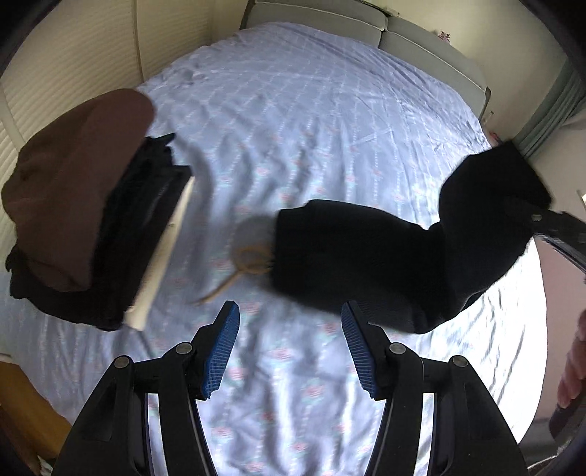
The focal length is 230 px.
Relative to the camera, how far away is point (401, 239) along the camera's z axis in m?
0.26

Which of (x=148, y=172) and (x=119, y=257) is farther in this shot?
(x=148, y=172)

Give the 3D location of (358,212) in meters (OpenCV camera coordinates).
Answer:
(0.086, -0.044, 0.271)

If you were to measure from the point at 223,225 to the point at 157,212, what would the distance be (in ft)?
0.31

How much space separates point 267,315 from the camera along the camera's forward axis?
263mm

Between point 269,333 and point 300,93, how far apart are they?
55.5 cm

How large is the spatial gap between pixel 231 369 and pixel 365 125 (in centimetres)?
56.1

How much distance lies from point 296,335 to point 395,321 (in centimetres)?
12.4

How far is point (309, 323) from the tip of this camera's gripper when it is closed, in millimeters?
152

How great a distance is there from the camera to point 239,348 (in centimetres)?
24.1

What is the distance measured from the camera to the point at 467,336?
0.30 meters

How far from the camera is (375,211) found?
0.28 meters

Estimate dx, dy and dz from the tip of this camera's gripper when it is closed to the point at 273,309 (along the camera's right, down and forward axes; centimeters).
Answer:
(-2.0, 4.0, 13.6)

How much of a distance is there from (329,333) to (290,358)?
58 millimetres

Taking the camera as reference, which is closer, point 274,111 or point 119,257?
point 119,257

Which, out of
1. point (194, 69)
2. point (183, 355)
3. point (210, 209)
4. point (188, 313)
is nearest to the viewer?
point (183, 355)

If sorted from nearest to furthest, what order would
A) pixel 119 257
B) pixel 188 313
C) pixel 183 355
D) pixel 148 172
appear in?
pixel 183 355 < pixel 119 257 < pixel 148 172 < pixel 188 313

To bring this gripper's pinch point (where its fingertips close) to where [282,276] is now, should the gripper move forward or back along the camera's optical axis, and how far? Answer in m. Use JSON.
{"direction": "forward", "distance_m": 0.129}

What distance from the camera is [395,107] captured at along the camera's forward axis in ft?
1.87

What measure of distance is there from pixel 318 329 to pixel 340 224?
131 millimetres

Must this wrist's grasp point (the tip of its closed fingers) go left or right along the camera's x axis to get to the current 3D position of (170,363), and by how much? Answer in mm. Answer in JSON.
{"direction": "left", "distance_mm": 41}

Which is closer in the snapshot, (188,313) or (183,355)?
(183,355)

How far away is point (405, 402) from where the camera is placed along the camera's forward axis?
0.153 ft

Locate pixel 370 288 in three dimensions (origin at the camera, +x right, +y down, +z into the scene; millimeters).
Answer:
(90, 46, 239)

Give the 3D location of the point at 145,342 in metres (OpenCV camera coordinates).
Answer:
(-0.176, 0.116, 0.215)

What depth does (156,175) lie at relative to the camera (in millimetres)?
225

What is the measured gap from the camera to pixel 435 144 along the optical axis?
1.729 feet
